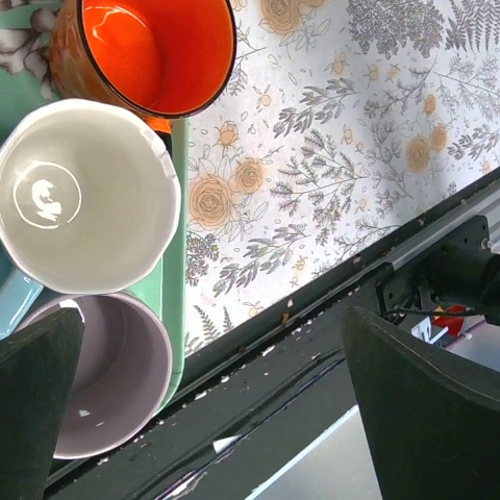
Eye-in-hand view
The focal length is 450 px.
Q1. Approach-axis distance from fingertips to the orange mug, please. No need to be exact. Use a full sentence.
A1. The axial distance from the jaws to the orange mug is 22 cm.

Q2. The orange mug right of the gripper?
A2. No

